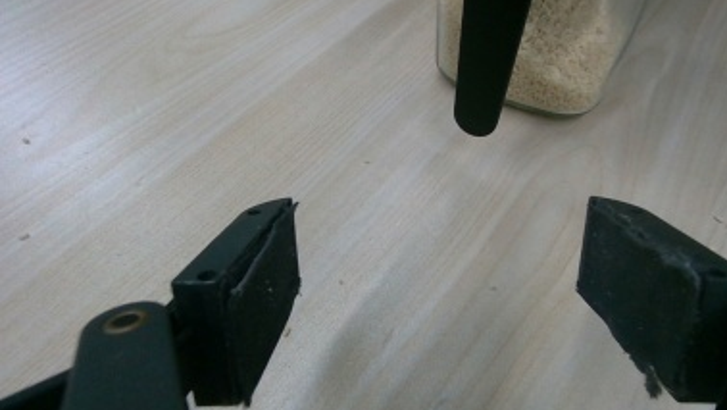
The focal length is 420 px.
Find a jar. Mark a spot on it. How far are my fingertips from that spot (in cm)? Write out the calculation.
Where the fingertips would meet: at (443, 220), depth ≈ 11.4 cm
Jar: at (556, 16), depth ≈ 13.7 cm
Forward = object depth − fingertip depth = 13.7 − 11.4 = 2.3 cm
Right of the fingertips ≈ 3.9 cm
Down from the fingertips ≈ -6.5 cm
Distance = √(forward² + right² + down²) = √(2.3² + 3.9² + (-6.5)²) = 7.9 cm
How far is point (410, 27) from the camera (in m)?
0.212
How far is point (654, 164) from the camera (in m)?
0.158
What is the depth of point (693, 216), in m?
0.145
